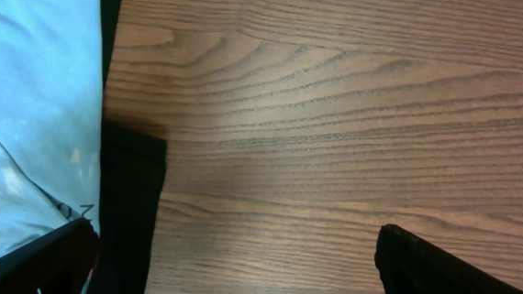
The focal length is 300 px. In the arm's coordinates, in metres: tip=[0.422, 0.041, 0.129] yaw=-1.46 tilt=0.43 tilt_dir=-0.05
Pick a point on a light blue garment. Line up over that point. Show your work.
Light blue garment: pixel (22, 29)
Going straight down, the gripper lands at: (223, 167)
Gap right in the picture ~ -0.140 m
Gap up in the picture ~ 0.098 m
Picture right, in the arm's axes = (cos(yaw), sin(yaw)) = (cos(-1.46), sin(-1.46)) = (0.111, -0.994)
Picture up, in the arm's axes = (-sin(yaw), cos(yaw)) = (0.994, 0.111)
Move = gap right * picture right + gap up * picture up = -0.140 * (0.111, -0.994) + 0.098 * (0.994, 0.111) = (0.082, 0.150) m
Goal = tip + move = (0.422, 0.041) + (0.082, 0.150) = (0.504, 0.191) m
Length of the move = sqrt(0.082**2 + 0.150**2) = 0.171 m
Already lined up (within 0.02 m)? 0.171 >= 0.02, so no
